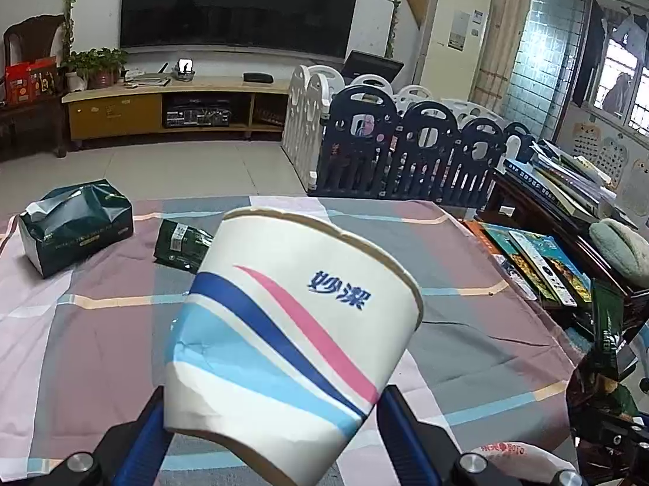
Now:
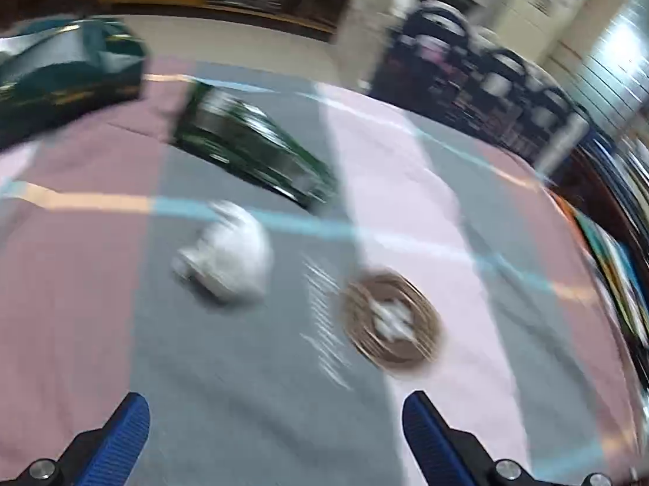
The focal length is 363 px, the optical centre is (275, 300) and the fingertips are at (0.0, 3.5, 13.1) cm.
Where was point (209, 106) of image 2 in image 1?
[176, 235]
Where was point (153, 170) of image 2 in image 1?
[149, 280]
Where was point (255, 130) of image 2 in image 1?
[205, 245]
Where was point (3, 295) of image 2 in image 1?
[72, 357]
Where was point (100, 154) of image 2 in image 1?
[115, 274]
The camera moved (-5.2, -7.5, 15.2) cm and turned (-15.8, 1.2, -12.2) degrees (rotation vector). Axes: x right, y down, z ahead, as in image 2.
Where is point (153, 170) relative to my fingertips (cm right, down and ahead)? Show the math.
In image 1: (149, 280)
Lens distortion: too large to triangulate
Depth ≈ 25.3 cm
Right of the camera ≈ -9.3 cm
Down from the camera ≈ -9.9 cm
Offset = (right, down, depth) - fingertips = (-9.3, -9.9, 25.3) - (0.0, 3.5, 13.1) = (-9.3, -13.4, 12.2) cm
Would the fingertips close on that exact spot? no
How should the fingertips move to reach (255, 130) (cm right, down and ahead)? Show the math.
In image 1: (205, 245)
Lens distortion: large, but it mostly cancels out here
With the camera's turn undone = (205, 245) rotated by (15.8, -1.2, 12.2) degrees = (216, 119)
Disparity in x = 216 - 255 = -39 px
Pixels from centre = 216 - 275 = -59 px
Depth = (focal length × move right - pixels from centre × move ahead) / disparity = (363 × (-5.2) - (-59) × 15.2) / (-39) = (-1887.6 - (-896.8)) / (-39) = -990.8 / (-39) = 25.4 cm
Right of the camera ≈ -1.5 cm
Down from the camera ≈ -12.9 cm
Offset = (right, down, depth) - fingertips = (-1.5, -12.9, 25.4) - (0.0, 3.5, 13.1) = (-1.5, -16.4, 12.3) cm
Would the fingertips close on that exact spot? no
